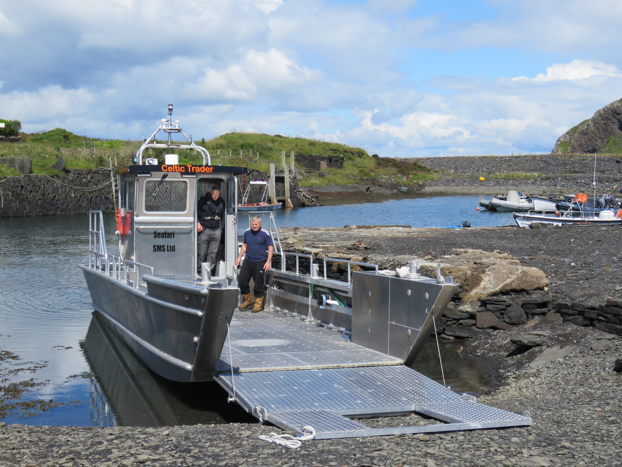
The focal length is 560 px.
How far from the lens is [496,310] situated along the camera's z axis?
33.1 feet

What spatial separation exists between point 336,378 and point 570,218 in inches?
931

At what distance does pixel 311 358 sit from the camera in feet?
23.8

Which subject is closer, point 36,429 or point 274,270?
point 36,429

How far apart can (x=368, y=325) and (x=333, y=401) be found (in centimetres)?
212

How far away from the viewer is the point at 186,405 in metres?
7.43

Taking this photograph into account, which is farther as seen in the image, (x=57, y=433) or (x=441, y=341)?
(x=441, y=341)

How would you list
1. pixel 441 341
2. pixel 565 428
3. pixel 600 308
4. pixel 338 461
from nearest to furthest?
pixel 338 461 < pixel 565 428 < pixel 600 308 < pixel 441 341

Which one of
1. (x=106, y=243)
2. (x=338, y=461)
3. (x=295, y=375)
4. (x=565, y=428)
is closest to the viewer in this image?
(x=338, y=461)

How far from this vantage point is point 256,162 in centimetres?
6606

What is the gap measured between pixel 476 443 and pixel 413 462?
2.49 feet

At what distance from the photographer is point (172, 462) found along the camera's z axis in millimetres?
4211

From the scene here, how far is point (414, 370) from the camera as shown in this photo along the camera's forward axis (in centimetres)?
771

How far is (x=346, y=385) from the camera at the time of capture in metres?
6.35

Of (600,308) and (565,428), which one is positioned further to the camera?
(600,308)

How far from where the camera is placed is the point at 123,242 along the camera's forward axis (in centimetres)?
1018

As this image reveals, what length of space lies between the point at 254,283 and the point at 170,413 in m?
3.37

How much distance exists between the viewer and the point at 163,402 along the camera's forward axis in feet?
24.9

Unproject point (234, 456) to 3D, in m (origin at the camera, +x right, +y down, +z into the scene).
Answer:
(-0.59, 1.73, 4.31)

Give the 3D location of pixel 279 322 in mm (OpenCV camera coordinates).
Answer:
(-532, 1507, 9477)

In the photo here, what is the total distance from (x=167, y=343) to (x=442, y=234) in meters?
15.2

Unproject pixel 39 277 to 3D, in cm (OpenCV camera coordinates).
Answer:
(-849, 138, 1741)

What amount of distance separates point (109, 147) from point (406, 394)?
50821 millimetres
